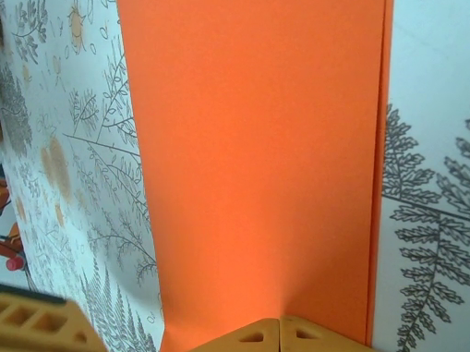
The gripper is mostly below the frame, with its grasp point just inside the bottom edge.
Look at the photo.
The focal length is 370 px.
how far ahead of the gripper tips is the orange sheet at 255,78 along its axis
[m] 0.015 m
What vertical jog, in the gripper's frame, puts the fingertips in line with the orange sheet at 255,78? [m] 0.061 m up
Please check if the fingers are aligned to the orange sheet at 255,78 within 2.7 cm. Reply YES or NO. NO
